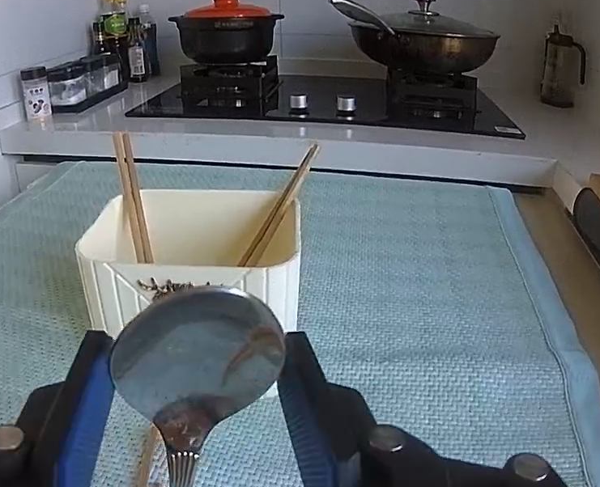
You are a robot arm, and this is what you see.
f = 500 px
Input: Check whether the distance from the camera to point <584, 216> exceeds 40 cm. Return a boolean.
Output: true
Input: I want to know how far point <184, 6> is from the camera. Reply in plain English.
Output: Point <184, 6> appears at a camera distance of 120.6 cm.
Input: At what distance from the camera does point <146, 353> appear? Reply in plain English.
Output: The z-distance from the camera to point <146, 353> is 10.8 cm.
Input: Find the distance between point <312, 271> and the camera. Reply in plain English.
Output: The distance between the lens and point <312, 271> is 53.9 cm.
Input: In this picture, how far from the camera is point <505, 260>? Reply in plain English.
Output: The z-distance from the camera to point <505, 260> is 56.9 cm.
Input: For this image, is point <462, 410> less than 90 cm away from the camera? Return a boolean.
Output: true
